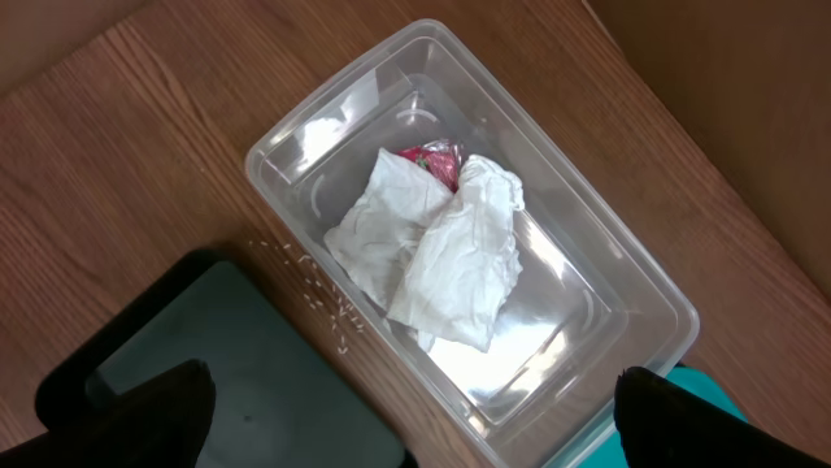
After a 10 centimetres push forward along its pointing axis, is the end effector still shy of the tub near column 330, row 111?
yep
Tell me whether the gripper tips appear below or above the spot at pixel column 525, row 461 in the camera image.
above
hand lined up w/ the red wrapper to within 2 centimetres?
nope
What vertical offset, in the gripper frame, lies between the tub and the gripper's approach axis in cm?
up: 1.5 centimetres
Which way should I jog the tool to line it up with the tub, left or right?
left
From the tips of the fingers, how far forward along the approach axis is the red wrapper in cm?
30.8 centimetres
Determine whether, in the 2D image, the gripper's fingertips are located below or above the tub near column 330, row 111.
below
